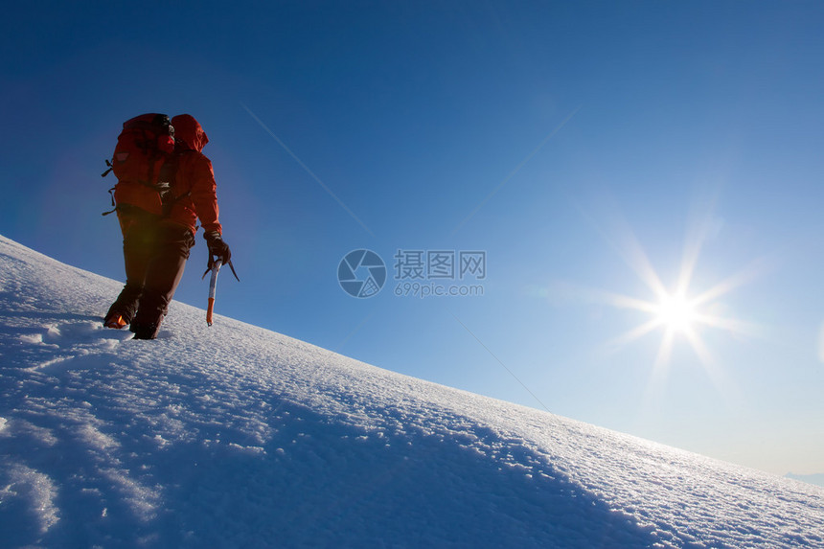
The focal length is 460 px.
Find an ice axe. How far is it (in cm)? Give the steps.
Pixel: (215, 285)
Edge pixels: (206, 323), (220, 260)
Size in the image = √((220 − 206)² + (323 − 260)²) = 65 px
Physical size ≈ 49.1 cm
Depth = focal length × physical size ÷ size in the image = 460 × 49.1 ÷ 65 = 347.5 cm
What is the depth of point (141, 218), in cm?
346.8
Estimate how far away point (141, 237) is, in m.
3.506
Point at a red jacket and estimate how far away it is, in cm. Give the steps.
Pixel: (184, 184)
Edge pixels: (171, 220), (196, 121)
Size in the image = √((196 − 171)² + (220 − 121)²) = 102 px
Physical size ≈ 78.0 cm
Depth = focal length × physical size ÷ size in the image = 460 × 78.0 ÷ 102 = 351.8 cm
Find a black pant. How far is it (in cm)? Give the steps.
Pixel: (150, 265)
Edge pixels: (142, 325), (157, 217)
Size in the image = √((157 − 142)² + (325 − 217)²) = 109 px
Physical size ≈ 80.9 cm
Depth = focal length × physical size ÷ size in the image = 460 × 80.9 ÷ 109 = 341.4 cm
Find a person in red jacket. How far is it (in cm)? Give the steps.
Pixel: (165, 231)
Edge pixels: (134, 336), (199, 124)
Size in the image = √((199 − 134)² + (336 − 124)²) = 222 px
Physical size ≈ 166.4 cm
Depth = focal length × physical size ÷ size in the image = 460 × 166.4 ÷ 222 = 344.8 cm
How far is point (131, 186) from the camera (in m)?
3.395
